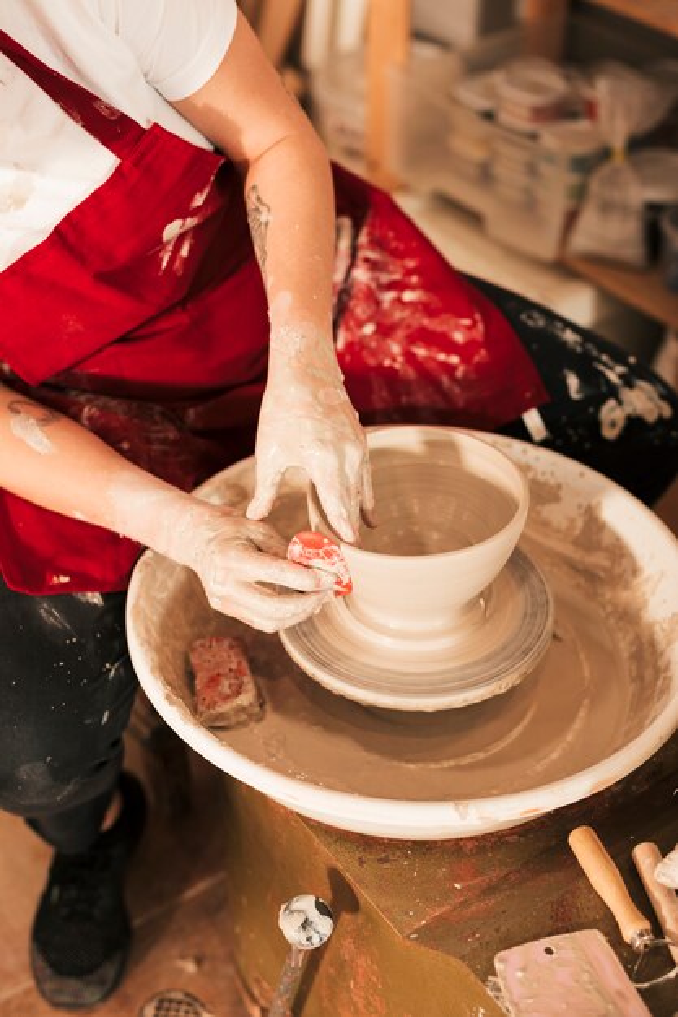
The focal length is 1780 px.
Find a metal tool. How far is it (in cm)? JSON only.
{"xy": [301, 939], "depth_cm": 133.6}
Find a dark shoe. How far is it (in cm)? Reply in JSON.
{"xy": [88, 913], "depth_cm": 175.0}
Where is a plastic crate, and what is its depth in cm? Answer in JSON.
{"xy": [486, 153], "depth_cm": 261.3}
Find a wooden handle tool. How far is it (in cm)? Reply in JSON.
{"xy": [610, 887], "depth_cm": 134.1}
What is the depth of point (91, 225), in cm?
151.7
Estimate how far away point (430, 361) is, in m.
1.69
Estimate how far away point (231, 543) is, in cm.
140.2
